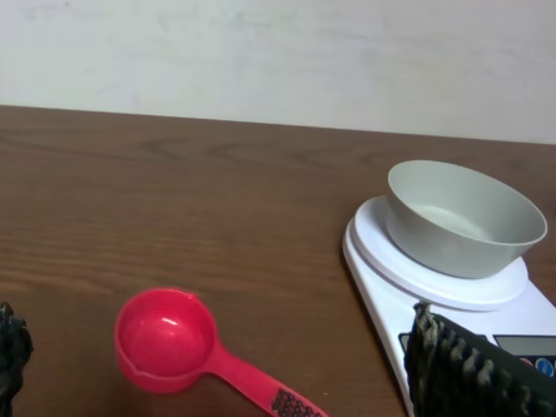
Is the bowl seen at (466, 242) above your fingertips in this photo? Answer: Yes
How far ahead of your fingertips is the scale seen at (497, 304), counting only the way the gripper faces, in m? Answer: 0.164 meters
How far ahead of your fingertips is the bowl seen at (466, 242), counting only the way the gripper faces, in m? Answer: 0.166 meters
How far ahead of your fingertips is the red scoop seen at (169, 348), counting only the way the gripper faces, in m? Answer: 0.128 meters
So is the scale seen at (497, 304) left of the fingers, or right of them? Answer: Right
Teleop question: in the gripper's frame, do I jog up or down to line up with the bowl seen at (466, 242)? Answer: Down
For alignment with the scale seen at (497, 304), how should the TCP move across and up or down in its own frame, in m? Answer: Right: 0.208 meters; down: 0.137 meters
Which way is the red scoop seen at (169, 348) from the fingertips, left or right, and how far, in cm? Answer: Left: 3.4 centimeters
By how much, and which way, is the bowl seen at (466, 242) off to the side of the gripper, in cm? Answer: Right: 17.1 centimeters
